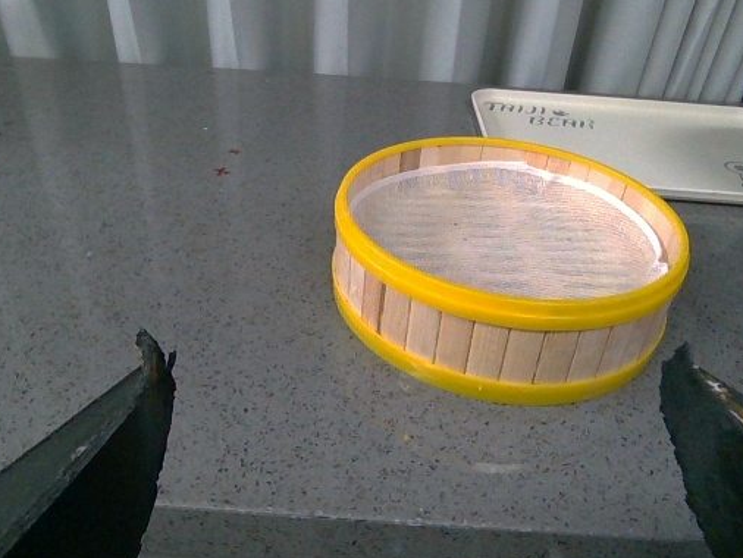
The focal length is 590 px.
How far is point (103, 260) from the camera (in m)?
0.41
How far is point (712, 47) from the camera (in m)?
0.75
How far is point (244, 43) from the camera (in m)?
0.81
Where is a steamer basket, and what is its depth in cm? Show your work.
Pixel: (479, 335)
Edge pixels: (337, 237), (668, 303)
Span in pixels = sqrt((668 - 337)**2 + (303 - 237)**2) = 338 px
Physical span ~ 18.3 cm
Depth = focal length * physical span / span in pixels = 590 * 18.3 / 338 = 31.9 cm
